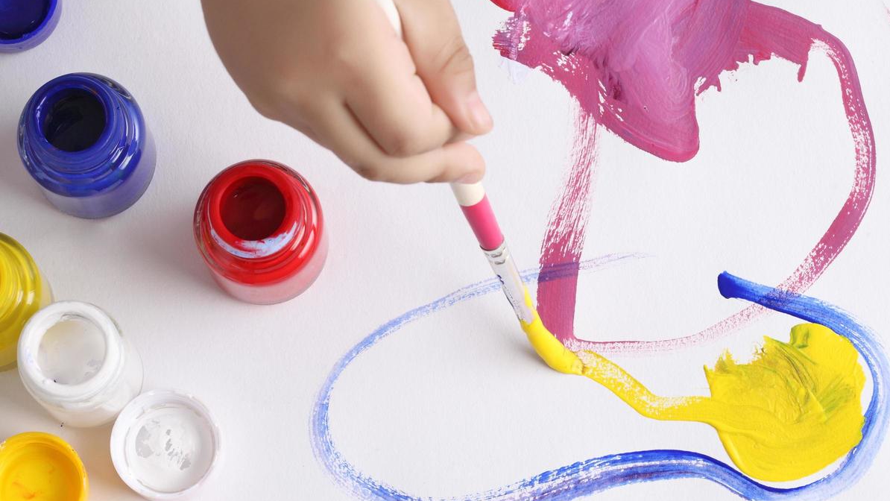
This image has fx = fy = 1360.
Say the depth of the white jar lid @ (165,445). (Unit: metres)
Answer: 0.39 m
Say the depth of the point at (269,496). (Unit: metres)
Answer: 0.39 m
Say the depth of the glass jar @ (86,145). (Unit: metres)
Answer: 0.39 m
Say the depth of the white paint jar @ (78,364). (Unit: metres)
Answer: 0.38 m
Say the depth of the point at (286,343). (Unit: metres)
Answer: 0.40 m
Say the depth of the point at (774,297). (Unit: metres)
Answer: 0.41 m
